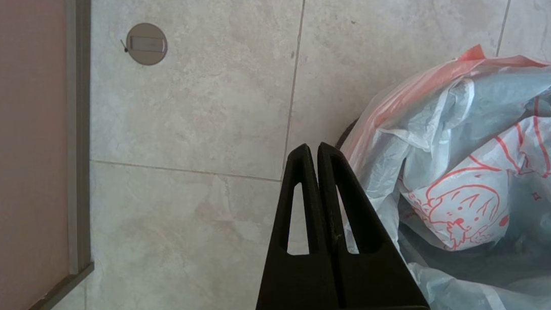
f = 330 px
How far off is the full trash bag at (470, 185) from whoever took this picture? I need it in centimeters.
About 27.8cm from the camera.
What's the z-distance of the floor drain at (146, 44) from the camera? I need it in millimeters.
Its depth is about 504mm.
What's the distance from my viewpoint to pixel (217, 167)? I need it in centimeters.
About 53.3cm.
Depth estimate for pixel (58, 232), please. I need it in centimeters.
About 48.0cm.
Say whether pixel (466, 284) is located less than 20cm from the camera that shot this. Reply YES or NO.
NO.
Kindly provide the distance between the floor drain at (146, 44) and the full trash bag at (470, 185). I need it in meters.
0.465m
